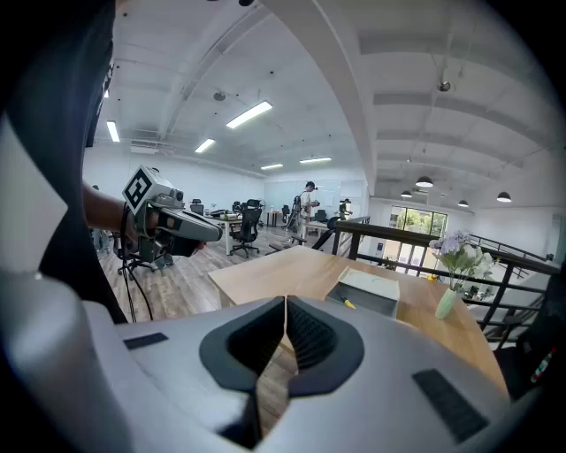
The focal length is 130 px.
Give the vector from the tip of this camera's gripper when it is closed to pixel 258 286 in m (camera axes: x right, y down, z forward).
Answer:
(-0.098, 0.196, 0.438)

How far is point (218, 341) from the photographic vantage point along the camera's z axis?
0.043 metres

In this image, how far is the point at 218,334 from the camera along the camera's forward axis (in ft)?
0.153

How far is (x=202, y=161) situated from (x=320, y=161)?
15.454 ft

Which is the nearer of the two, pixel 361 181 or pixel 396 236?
pixel 396 236

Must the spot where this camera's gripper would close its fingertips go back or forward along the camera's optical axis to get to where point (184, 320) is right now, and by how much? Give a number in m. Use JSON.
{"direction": "back", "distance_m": 0.055}

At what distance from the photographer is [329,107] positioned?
2.550 m

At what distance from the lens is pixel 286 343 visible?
28.6 centimetres

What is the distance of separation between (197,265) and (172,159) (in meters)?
4.084

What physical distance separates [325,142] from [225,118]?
10.970ft

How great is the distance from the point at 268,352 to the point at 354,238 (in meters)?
1.030

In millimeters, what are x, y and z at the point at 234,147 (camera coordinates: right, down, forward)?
(-1919, -3234, 4650)

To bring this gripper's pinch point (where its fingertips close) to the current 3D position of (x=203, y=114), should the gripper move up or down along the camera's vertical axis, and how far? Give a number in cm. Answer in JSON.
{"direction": "up", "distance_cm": 308.4}

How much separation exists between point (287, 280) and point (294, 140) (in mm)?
5021

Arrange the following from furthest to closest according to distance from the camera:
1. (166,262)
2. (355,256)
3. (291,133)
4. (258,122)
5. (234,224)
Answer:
(291,133) → (258,122) → (234,224) → (166,262) → (355,256)

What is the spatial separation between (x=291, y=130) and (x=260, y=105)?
2245 millimetres

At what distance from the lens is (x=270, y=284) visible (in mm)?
566

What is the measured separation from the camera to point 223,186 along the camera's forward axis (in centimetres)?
516.7

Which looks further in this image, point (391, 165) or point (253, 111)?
point (391, 165)

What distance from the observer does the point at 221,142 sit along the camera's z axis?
13.696 feet

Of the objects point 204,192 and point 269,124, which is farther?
point 204,192

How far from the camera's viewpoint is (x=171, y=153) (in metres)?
3.334

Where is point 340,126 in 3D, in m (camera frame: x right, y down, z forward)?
(1.723, -3.034, 3.224)

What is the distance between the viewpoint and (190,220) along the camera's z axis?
0.590 ft

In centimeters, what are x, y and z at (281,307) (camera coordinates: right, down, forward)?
(-0.1, 6.2, 9.7)

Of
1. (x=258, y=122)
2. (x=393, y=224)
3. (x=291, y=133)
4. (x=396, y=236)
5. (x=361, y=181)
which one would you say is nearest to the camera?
(x=396, y=236)

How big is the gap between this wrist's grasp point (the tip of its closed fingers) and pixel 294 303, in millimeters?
21
